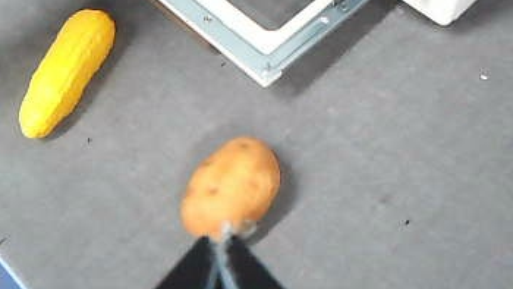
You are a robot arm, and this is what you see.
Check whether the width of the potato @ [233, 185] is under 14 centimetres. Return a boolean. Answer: True
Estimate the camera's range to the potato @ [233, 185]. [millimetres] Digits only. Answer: 493
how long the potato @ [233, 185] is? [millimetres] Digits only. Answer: 90
